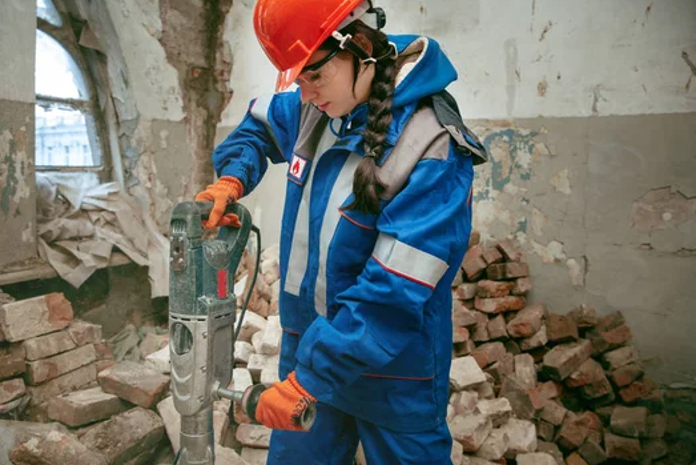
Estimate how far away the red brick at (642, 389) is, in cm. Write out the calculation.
Endpoints: (618, 393), (658, 386)
True size ~ 23.1 cm
Apparent size = sqrt((658 - 618)**2 + (393 - 386)**2) = 41 px
Focal length ~ 470 px
Depth = focal length * true size / apparent size = 470 * 23.1 / 41 = 264.8 cm
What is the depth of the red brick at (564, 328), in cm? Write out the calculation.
Endpoints: (546, 328), (577, 328)
True size ~ 19.5 cm
Apparent size = 577 - 546 = 31 px
Depth = focal length * true size / apparent size = 470 * 19.5 / 31 = 295.6 cm
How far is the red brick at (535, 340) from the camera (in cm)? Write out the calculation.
Endpoints: (520, 348), (547, 329)
True size ~ 20.1 cm
Apparent size = sqrt((547 - 520)**2 + (348 - 329)**2) = 33 px
Depth = focal length * true size / apparent size = 470 * 20.1 / 33 = 286.3 cm
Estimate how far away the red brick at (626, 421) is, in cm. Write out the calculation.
Endpoints: (609, 421), (647, 421)
True size ~ 20.4 cm
Apparent size = 647 - 609 = 38 px
Depth = focal length * true size / apparent size = 470 * 20.4 / 38 = 252.3 cm
